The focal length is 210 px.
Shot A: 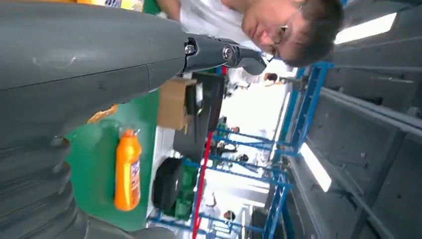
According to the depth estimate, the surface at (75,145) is 50.2 centimetres from the camera.
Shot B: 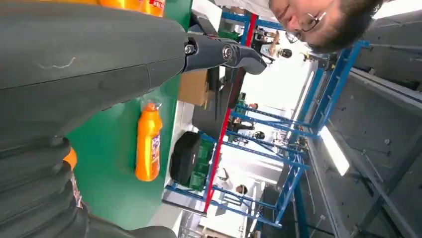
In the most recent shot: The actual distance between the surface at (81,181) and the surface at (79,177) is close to 1.5 centimetres.
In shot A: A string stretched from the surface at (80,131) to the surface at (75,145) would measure 3.5 centimetres.
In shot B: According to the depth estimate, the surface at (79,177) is 49.1 centimetres from the camera.
